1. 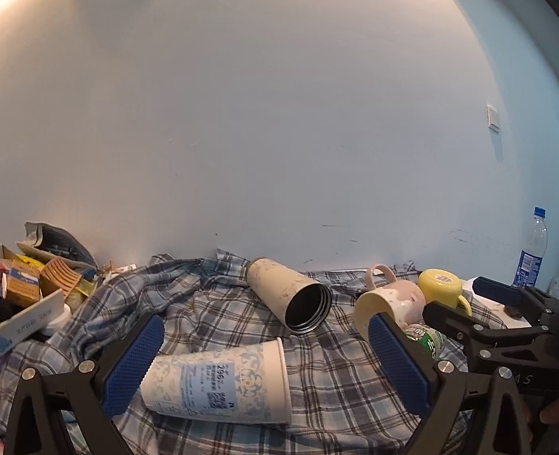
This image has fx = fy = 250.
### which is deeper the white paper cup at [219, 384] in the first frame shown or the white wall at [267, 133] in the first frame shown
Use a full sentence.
Comparing how far the white paper cup at [219, 384] in the first frame shown and the white wall at [267, 133] in the first frame shown are from the camera, the farther is the white wall.

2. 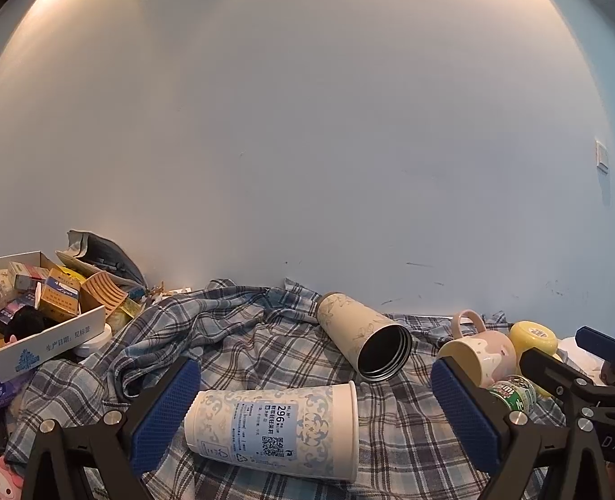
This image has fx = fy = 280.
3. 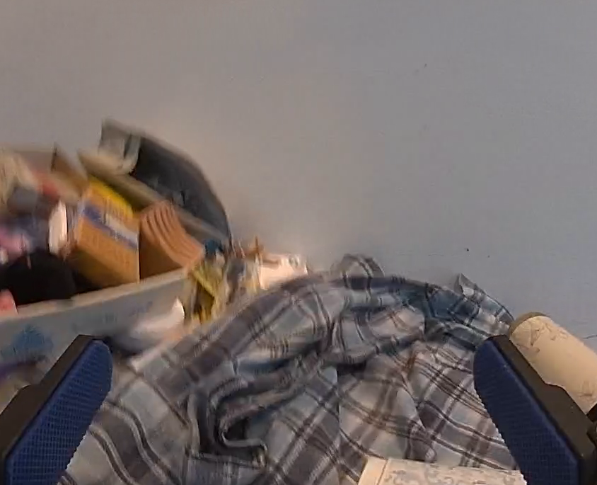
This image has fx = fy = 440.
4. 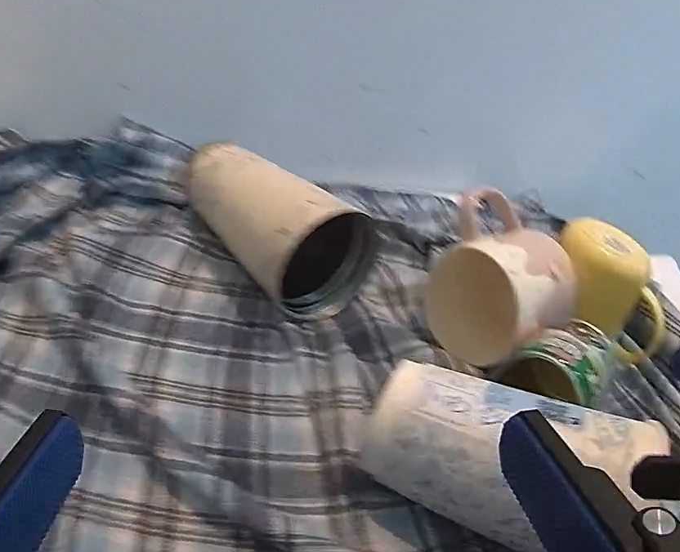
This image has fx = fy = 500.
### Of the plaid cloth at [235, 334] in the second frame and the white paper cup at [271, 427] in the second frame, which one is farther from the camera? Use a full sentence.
For the white paper cup at [271, 427] in the second frame versus the plaid cloth at [235, 334] in the second frame, the deeper object is the plaid cloth.

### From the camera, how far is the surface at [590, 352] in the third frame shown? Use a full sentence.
From the lens, the surface at [590, 352] in the third frame shown is about 32.3 cm away.

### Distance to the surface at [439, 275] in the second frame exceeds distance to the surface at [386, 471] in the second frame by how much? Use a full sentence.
Depth-wise, the surface at [439, 275] in the second frame exceeds the surface at [386, 471] in the second frame by 36.3 cm.

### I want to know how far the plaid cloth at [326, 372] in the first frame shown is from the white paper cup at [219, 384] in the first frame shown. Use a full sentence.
distance from the plaid cloth at [326, 372] in the first frame shown to the white paper cup at [219, 384] in the first frame shown is roughly 15.3 cm

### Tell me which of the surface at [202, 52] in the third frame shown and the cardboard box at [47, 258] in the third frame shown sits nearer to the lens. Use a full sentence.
Comparing the surface at [202, 52] in the third frame shown and the cardboard box at [47, 258] in the third frame shown, the smaller distance from the camera belongs to the cardboard box at [47, 258] in the third frame shown.

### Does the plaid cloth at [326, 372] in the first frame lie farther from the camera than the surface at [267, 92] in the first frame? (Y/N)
N

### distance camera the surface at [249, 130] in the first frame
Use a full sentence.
From the lens, the surface at [249, 130] in the first frame is about 49.1 cm away.

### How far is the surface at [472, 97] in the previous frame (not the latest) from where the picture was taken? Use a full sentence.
The distance from the camera to the surface at [472, 97] in the previous frame (not the latest) is 46.1 cm.

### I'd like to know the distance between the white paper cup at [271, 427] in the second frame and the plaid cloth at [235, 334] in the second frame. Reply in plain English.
Straight-line distance, the white paper cup at [271, 427] in the second frame to the plaid cloth at [235, 334] in the second frame: 24.7 cm.

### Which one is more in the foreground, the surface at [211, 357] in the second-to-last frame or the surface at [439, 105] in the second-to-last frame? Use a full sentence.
Looking at the surface at [211, 357] in the second-to-last frame and the surface at [439, 105] in the second-to-last frame, the camera sits closer to the surface at [211, 357] in the second-to-last frame.

